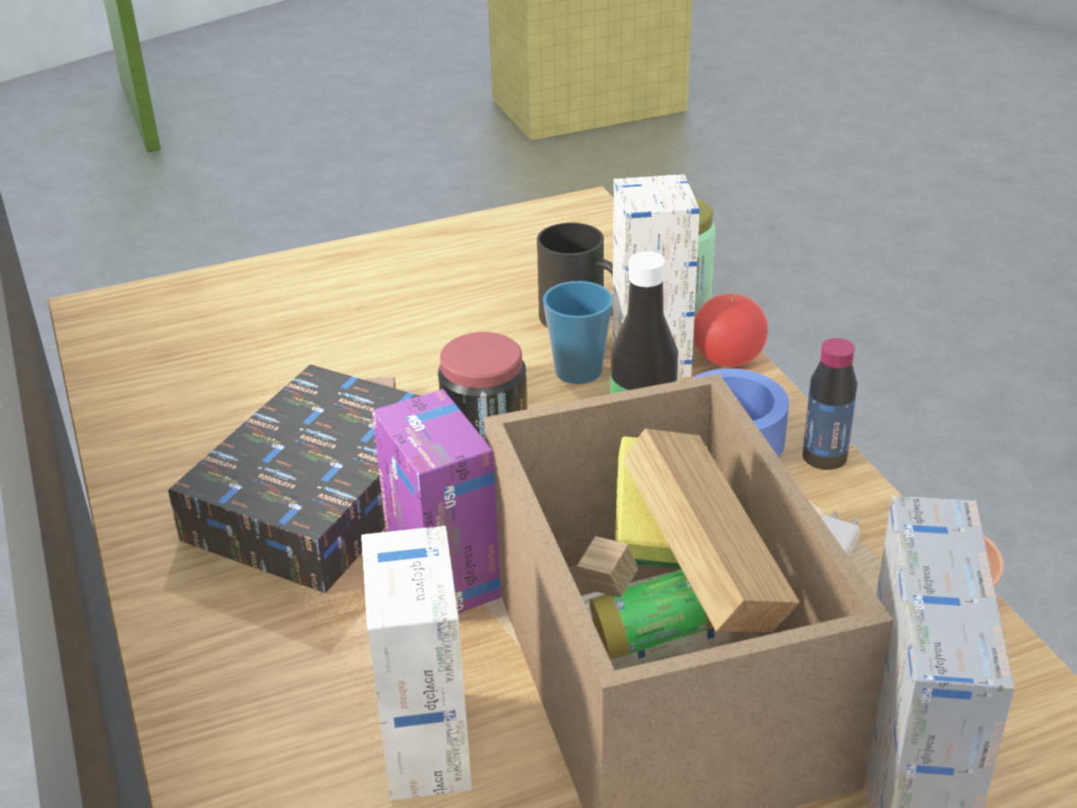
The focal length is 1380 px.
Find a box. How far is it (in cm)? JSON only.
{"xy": [416, 662], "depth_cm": 92.7}
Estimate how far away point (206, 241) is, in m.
3.12
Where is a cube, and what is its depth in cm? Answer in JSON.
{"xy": [608, 566], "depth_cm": 98.7}
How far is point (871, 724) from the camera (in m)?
0.96
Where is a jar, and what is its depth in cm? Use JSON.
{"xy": [484, 376], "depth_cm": 128.0}
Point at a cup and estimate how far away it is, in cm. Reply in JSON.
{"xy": [578, 333], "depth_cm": 138.5}
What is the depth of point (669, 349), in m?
1.21
